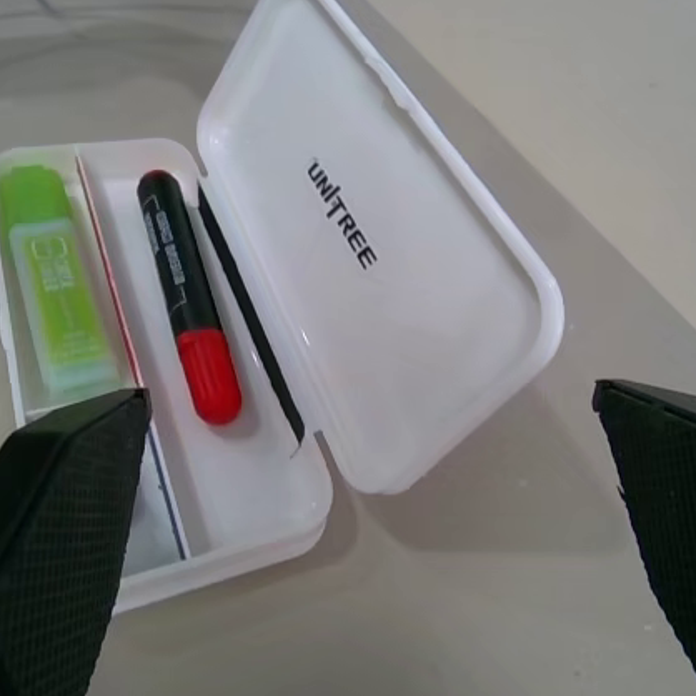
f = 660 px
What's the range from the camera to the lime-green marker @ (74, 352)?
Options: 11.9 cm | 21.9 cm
21.9 cm
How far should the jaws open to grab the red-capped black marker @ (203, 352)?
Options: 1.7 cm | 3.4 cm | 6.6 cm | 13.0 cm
1.7 cm
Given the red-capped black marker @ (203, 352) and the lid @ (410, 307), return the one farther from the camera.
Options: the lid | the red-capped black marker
the red-capped black marker
